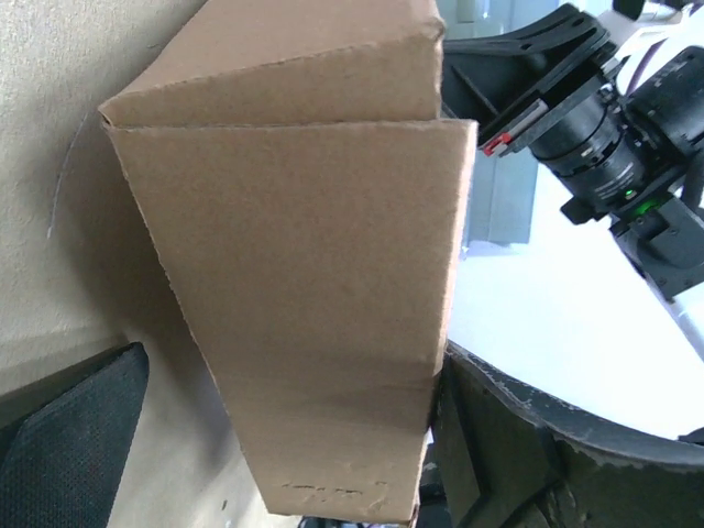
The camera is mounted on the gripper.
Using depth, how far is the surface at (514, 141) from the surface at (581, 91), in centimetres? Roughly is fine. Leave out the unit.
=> 5
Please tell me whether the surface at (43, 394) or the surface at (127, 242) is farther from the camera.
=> surface at (127, 242)
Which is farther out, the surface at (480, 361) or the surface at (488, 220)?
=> surface at (488, 220)
